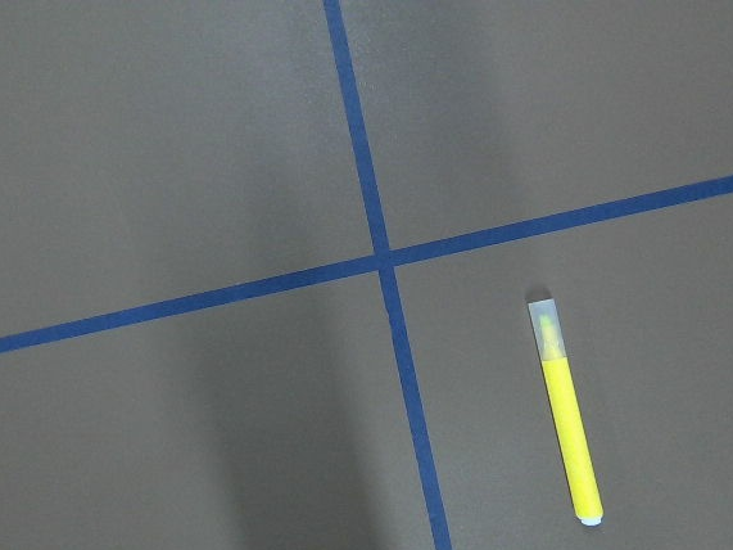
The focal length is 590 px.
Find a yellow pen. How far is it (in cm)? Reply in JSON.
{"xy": [543, 311], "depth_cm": 35.4}
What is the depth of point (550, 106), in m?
0.362
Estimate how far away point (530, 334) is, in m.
0.360
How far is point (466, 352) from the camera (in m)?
0.363
